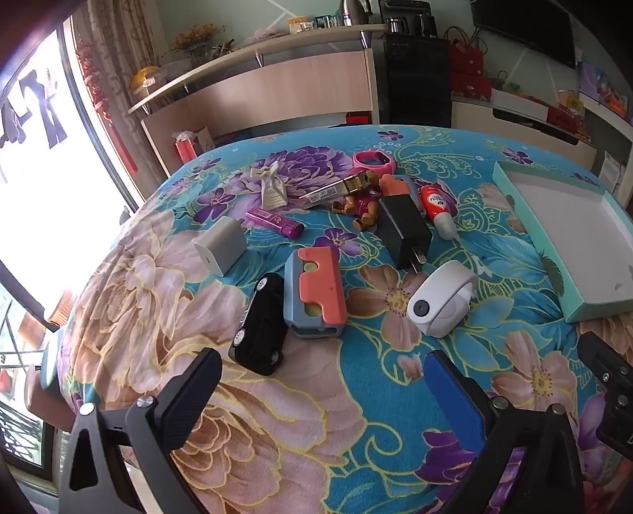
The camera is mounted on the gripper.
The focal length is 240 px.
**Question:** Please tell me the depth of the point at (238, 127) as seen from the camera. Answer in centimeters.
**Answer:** Along the camera's viewing axis, the point at (238, 127) is 134.6 cm out.

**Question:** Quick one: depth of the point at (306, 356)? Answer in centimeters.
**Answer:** The point at (306, 356) is at a depth of 15.9 cm.

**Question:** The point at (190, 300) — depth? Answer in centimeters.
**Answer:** The estimated depth of the point at (190, 300) from the camera is 20.7 cm.

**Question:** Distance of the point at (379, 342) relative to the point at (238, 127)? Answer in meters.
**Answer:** As the crow flies, the point at (238, 127) to the point at (379, 342) is 1.705 m.

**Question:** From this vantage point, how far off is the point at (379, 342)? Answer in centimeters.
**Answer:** In camera coordinates, the point at (379, 342) has a depth of 15.6 cm.

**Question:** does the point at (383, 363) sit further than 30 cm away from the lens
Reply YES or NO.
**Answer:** NO

